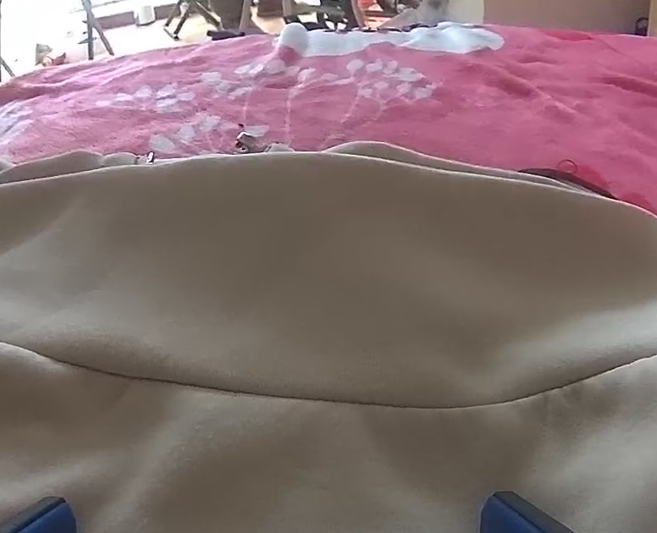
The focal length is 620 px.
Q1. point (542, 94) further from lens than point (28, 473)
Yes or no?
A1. yes

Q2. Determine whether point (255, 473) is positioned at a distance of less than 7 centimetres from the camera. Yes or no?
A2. no

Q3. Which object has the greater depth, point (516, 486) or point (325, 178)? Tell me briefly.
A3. It's point (325, 178).

